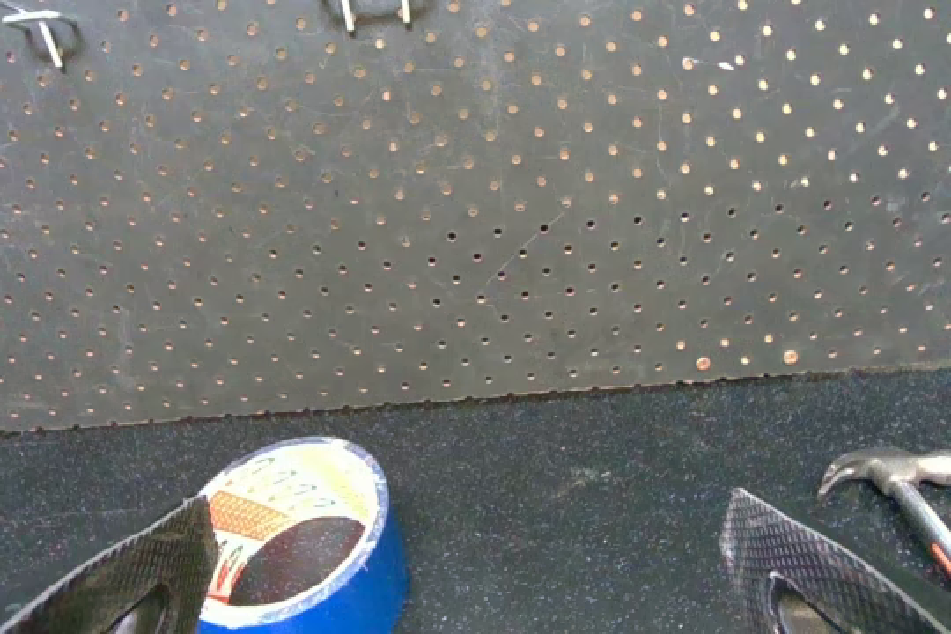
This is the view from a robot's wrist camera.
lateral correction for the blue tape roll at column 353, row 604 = left
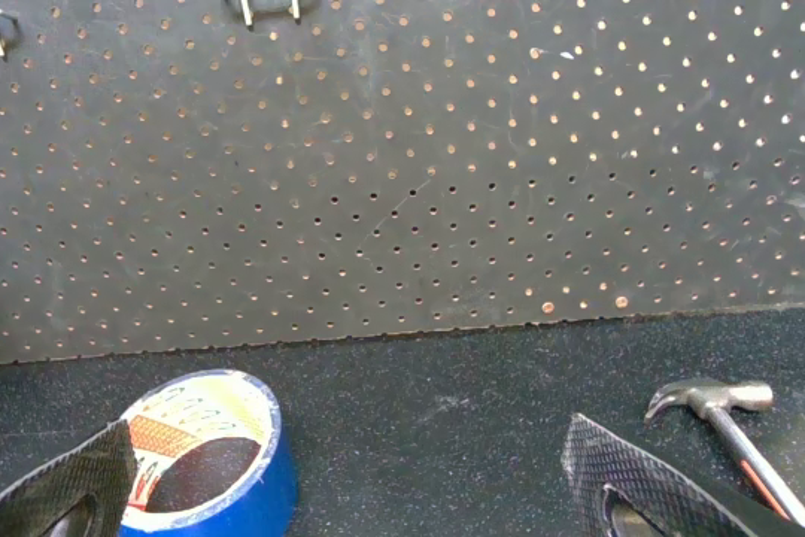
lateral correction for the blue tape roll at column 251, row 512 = left
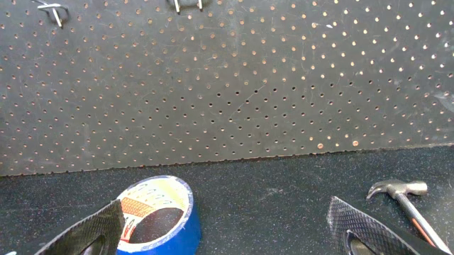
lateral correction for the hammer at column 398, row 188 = right
